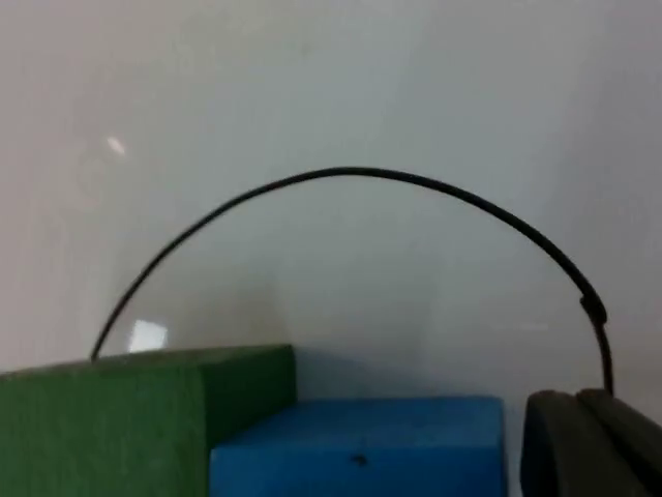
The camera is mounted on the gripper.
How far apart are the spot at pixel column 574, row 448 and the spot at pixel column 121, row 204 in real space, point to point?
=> Close to 13 centimeters.
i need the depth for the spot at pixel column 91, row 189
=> I'd estimate 18 centimeters.
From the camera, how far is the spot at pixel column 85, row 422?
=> I'd estimate 11 centimeters.
